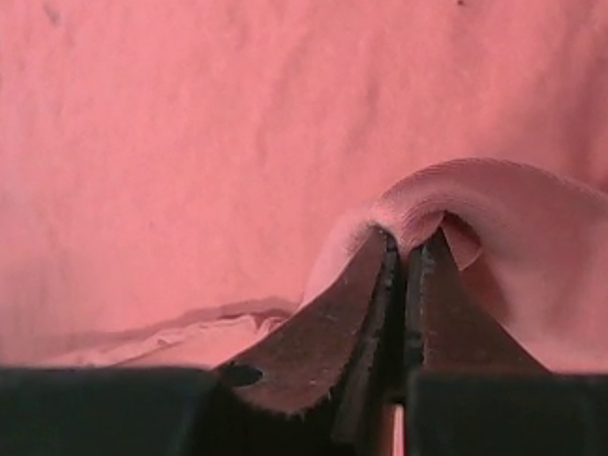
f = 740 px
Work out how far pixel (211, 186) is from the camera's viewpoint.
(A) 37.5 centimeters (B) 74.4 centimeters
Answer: (A)
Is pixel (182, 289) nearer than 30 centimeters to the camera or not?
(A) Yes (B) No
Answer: (B)
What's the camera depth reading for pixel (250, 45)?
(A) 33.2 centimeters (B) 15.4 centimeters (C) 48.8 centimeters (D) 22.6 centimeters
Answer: (A)
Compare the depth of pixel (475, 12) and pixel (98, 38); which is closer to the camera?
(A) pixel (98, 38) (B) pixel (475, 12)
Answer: (B)
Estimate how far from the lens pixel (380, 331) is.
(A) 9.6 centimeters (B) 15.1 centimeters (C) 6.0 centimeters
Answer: (A)
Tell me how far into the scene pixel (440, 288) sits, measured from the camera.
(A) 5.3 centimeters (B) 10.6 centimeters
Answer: (B)
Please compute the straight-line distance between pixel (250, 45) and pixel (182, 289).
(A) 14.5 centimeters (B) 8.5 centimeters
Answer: (A)
